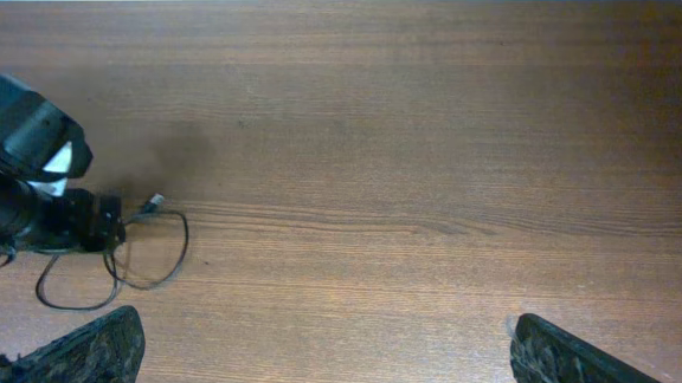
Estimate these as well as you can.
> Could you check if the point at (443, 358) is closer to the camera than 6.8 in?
No
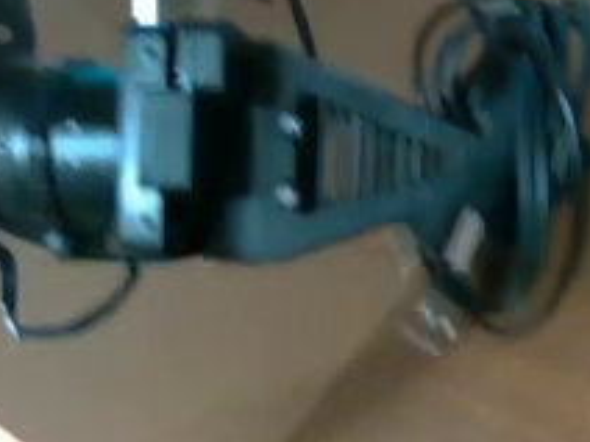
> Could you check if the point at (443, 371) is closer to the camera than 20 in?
No
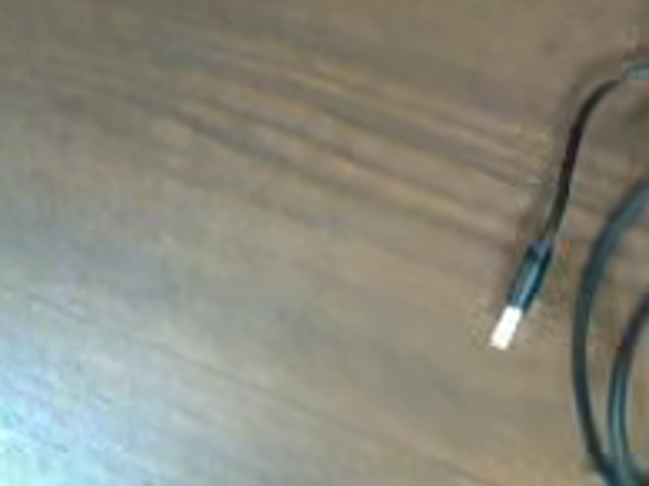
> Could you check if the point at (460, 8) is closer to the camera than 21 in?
Yes
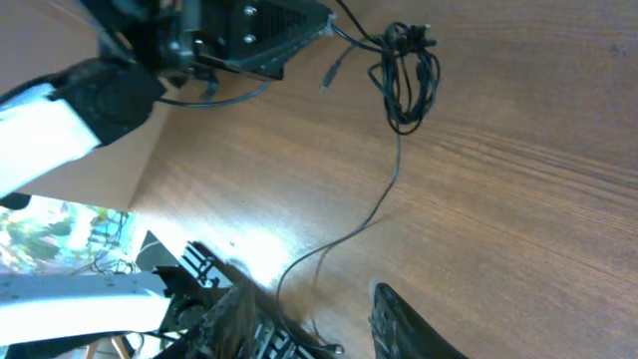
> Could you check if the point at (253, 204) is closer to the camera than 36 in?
Yes
